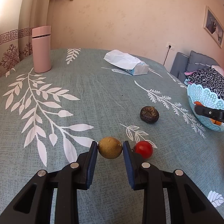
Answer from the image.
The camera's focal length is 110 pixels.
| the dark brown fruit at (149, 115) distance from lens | 208 mm |
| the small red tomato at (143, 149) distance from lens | 145 mm |
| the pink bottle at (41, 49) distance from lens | 256 mm |
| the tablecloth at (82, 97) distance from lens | 239 mm |
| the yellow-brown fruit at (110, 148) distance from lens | 113 mm |
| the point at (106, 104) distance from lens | 235 mm |
